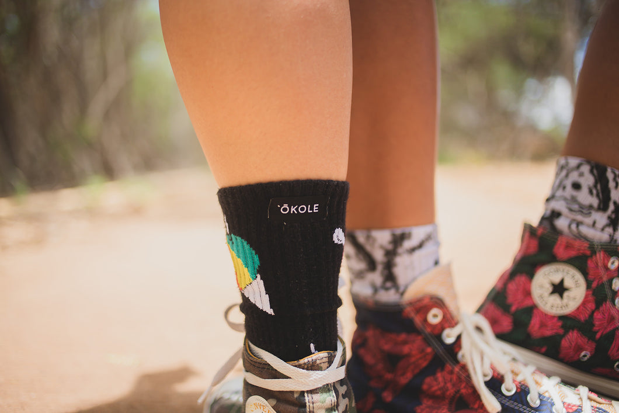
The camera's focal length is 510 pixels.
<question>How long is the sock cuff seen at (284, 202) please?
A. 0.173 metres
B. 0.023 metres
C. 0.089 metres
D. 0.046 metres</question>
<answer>C.</answer>
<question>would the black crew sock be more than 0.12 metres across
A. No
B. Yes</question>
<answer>A.</answer>
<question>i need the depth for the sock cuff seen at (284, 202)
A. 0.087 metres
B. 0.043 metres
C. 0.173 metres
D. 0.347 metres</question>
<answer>D.</answer>
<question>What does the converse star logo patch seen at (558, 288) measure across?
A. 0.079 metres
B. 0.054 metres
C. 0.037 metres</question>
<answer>B.</answer>
